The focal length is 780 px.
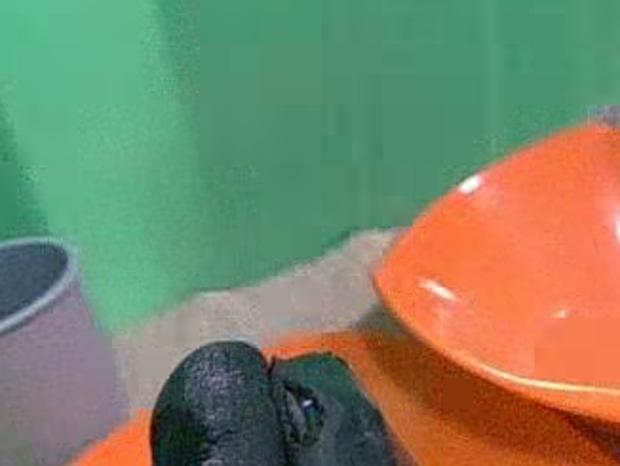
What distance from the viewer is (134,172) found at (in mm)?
376

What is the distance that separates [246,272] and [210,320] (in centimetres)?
3.2

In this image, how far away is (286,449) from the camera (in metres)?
0.074

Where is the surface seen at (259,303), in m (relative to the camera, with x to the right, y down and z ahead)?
(-0.027, 0.038, 0.411)

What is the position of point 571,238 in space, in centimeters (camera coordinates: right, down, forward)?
(10.9, 0.4, 34.3)

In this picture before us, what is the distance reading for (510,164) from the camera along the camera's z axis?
14.04 inches

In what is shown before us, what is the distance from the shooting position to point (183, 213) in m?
0.391

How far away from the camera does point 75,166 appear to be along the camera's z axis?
36.4cm

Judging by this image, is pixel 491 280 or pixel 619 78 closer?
pixel 491 280

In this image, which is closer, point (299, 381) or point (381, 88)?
point (299, 381)

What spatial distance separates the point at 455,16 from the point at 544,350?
0.181m

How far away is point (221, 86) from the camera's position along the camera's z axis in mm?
379

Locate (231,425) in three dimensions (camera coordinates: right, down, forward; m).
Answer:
(-0.008, 0.018, 0.073)

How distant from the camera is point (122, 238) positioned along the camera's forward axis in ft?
1.256

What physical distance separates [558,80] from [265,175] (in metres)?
0.168

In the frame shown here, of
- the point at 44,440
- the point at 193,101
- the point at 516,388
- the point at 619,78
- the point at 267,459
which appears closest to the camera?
the point at 267,459

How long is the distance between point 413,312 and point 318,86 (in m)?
0.147

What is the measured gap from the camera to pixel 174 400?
0.082m

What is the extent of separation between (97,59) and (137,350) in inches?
5.73

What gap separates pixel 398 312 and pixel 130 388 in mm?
148

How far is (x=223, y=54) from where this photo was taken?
0.375 m

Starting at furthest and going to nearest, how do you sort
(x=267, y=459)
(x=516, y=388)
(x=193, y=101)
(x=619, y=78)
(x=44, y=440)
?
1. (x=619, y=78)
2. (x=193, y=101)
3. (x=44, y=440)
4. (x=516, y=388)
5. (x=267, y=459)

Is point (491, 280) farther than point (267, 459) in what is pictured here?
Yes
